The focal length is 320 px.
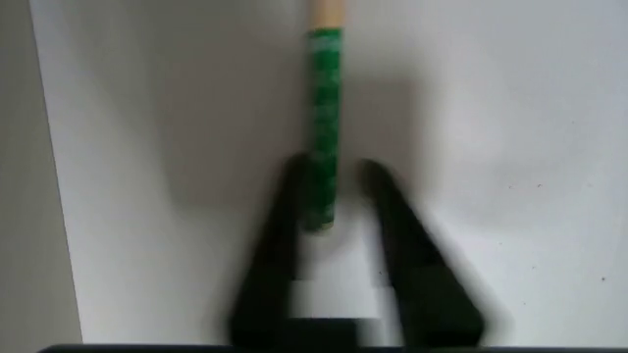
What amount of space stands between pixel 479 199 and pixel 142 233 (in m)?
0.147

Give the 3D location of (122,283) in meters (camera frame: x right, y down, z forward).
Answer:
(-0.085, 0.048, 0.142)

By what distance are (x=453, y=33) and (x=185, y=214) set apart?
127 mm

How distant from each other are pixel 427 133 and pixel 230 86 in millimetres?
80

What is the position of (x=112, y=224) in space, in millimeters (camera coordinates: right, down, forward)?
(-84, 20, 134)

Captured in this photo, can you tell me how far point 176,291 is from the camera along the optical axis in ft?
0.475

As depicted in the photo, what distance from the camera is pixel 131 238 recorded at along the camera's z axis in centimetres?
13.7

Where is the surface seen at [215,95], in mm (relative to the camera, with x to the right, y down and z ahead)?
(-37, -31, 123)

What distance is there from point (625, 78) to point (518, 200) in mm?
61

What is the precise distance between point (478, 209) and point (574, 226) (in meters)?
0.049

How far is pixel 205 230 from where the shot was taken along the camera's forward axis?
0.453 feet

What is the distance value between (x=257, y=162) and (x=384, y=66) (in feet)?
0.203

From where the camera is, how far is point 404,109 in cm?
12.6

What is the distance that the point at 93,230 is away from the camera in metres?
0.134

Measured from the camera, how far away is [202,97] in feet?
0.401

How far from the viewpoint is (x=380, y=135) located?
0.130m

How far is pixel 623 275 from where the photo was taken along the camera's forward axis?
0.157 metres

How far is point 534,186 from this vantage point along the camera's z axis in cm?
14.1
